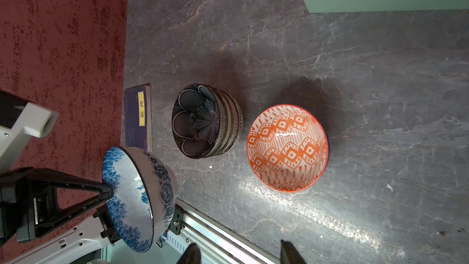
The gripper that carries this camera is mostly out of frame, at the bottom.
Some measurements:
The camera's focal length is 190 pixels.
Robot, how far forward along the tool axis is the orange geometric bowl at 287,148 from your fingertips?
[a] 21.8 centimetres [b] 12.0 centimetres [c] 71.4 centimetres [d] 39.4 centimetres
a
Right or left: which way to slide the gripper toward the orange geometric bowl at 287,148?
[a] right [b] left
a
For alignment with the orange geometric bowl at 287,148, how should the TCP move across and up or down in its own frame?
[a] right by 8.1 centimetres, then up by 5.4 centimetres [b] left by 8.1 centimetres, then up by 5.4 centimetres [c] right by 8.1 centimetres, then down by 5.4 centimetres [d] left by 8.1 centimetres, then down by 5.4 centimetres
c
